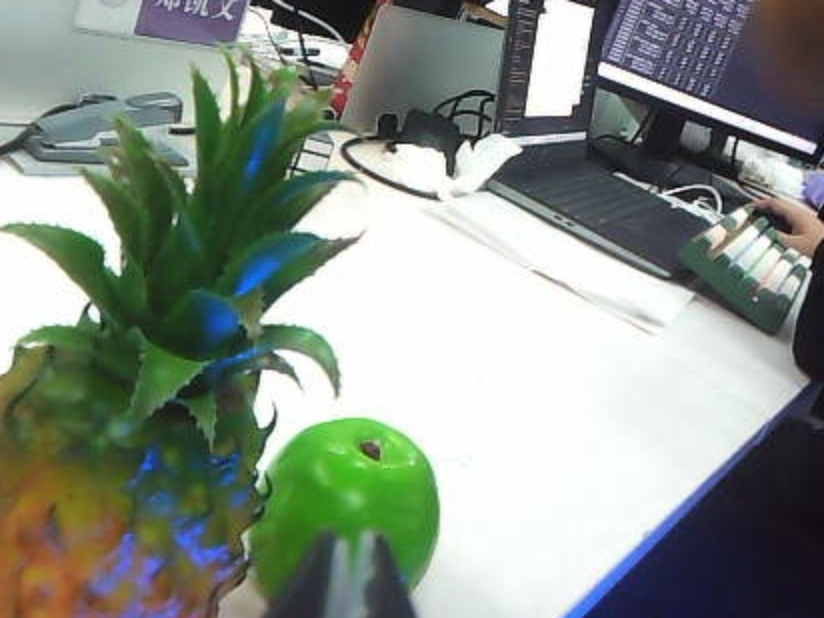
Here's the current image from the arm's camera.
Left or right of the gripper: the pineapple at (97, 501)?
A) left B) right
A) left
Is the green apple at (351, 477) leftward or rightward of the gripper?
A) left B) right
A) left
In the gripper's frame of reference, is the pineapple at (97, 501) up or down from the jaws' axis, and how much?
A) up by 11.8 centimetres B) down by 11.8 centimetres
B) down by 11.8 centimetres
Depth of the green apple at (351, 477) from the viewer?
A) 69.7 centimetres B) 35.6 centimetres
B) 35.6 centimetres
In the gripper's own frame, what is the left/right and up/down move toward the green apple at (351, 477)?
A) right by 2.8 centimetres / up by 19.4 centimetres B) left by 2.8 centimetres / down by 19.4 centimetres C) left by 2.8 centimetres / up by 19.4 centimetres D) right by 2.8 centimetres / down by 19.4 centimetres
B) left by 2.8 centimetres / down by 19.4 centimetres
